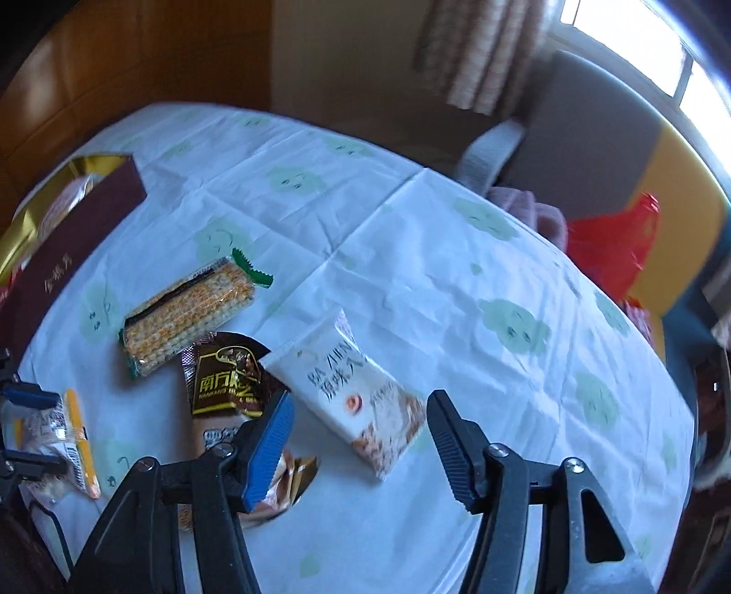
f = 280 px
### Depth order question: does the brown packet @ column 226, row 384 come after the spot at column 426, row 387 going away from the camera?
No.

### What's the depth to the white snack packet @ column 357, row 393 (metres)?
0.134 m.

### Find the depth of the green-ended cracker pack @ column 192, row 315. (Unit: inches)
5.5 in.

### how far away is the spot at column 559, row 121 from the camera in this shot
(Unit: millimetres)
478 mm.

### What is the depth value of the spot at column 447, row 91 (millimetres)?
616 mm.

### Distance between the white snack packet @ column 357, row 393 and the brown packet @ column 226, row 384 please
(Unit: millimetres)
64 mm.

